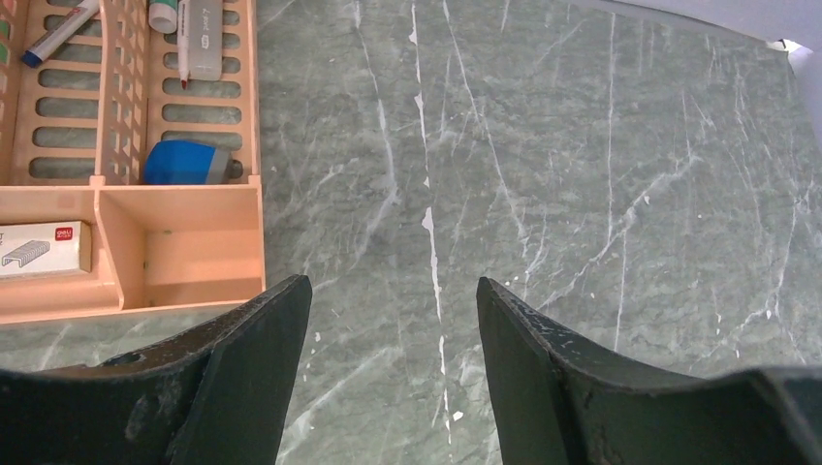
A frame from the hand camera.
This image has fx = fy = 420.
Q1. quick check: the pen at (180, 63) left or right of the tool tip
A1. Left.

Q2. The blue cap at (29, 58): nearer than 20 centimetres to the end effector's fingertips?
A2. Nope.

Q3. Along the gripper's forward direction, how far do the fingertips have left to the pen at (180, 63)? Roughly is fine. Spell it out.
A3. Twenty-three centimetres.

